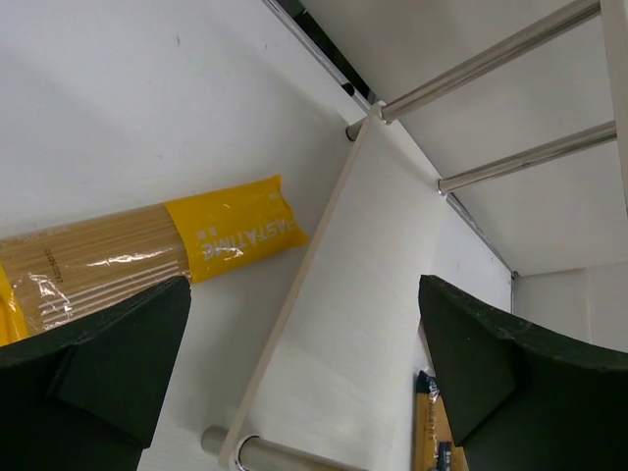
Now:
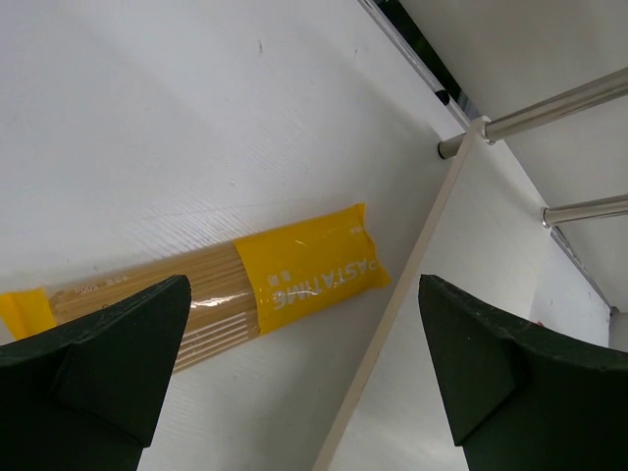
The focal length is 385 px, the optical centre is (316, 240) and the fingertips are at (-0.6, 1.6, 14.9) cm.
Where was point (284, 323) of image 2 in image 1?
[214, 273]
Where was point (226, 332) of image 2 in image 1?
[160, 278]
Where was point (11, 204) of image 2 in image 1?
out of view
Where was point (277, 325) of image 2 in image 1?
[208, 275]
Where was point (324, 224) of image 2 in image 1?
[245, 190]
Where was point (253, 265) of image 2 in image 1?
[183, 222]
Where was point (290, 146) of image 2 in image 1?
[212, 126]
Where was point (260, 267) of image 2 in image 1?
[189, 224]
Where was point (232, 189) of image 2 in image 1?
[158, 161]
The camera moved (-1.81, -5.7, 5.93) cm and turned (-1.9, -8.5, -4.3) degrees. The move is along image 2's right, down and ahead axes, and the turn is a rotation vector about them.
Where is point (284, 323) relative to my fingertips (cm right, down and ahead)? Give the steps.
Same point in image 1: (214, 273)
Lens distortion: small
With the camera's turn undone = (214, 273) rotated by (1.9, 8.5, 4.3) degrees = (272, 254)
Disparity in y = 254 - 323 = -69 px
Pixels from centre = 254 - 240 = 14 px
Depth = (focal length * move down - pixels from centre * move ahead) / disparity = (385 * (-5.7) - 14 * 5.93) / (-69) = (-2194.5 - 83.02) / (-69) = -2277.52 / (-69) = 33.0 cm
Right of the camera = (x - centre x) * depth / focal length = (284 - 316) * 33.0 / 385 = -2.7 cm
Down from the camera = (y - centre y) * depth / focal length = (323 - 240) * 33.0 / 385 = 7.1 cm
From the fingertips = (right, down, depth) - fingertips = (-2.7, 7.1, 33.0) - (-0.6, 1.6, 14.9) = (-2.1, 5.5, 18.1) cm
Is that point where the fingertips would close? no
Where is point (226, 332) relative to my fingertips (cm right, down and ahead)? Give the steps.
Same point in image 1: (160, 278)
Lens distortion: small
With the camera's turn undone = (160, 278) rotated by (1.9, 8.5, 4.3) degrees = (222, 255)
Disparity in y = 255 - 332 = -77 px
Pixels from centre = 255 - 240 = 15 px
Depth = (focal length * move down - pixels from centre * move ahead) / disparity = (385 * (-5.7) - 15 * 5.93) / (-77) = (-2194.5 - 88.95) / (-77) = -2283.45 / (-77) = 29.7 cm
Right of the camera = (x - centre x) * depth / focal length = (226 - 316) * 29.7 / 385 = -6.9 cm
Down from the camera = (y - centre y) * depth / focal length = (332 - 240) * 29.7 / 385 = 7.1 cm
From the fingertips = (right, down, depth) - fingertips = (-6.9, 7.1, 29.7) - (-0.6, 1.6, 14.9) = (-6.3, 5.5, 14.8) cm
Is that point where the fingertips would close? no
